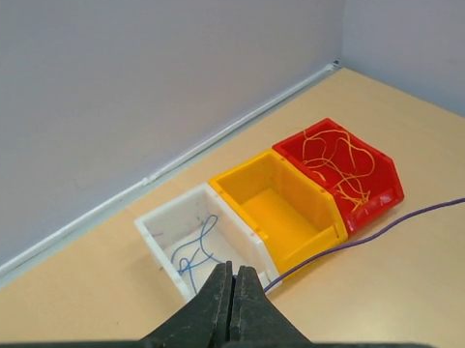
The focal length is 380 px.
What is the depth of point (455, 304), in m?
0.496
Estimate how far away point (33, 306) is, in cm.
53.2
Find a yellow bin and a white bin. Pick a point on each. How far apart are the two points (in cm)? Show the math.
Yellow bin: pixel (288, 210), depth ≈ 61.0 cm
White bin: pixel (172, 229), depth ≈ 56.0 cm
Gap across the image ≈ 17.9 cm
Depth gap = 61.0 − 56.0 = 5.0 cm
Straight-line distance = √(gap across the image² + depth gap²) = √(17.9² + 5.0²) = 18.6 cm
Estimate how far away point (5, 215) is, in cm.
53.9
